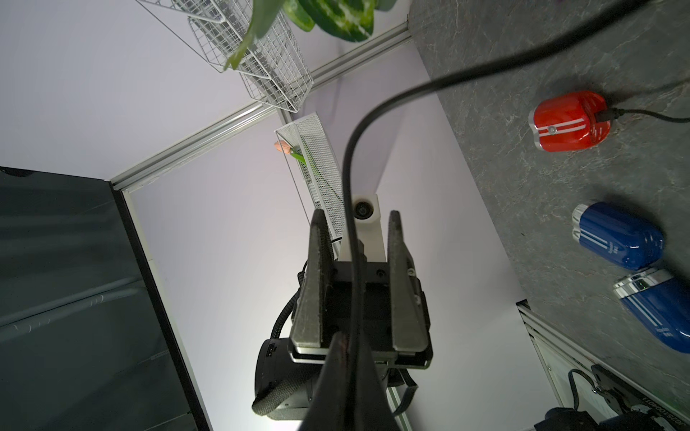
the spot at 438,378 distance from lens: 25.4 inches
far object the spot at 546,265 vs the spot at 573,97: the spot at 546,265
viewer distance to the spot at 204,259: 28.8 inches
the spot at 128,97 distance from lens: 19.7 inches
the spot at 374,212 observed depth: 8.9 inches
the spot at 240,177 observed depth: 28.2 inches
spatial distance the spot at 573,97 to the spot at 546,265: 12.2 inches
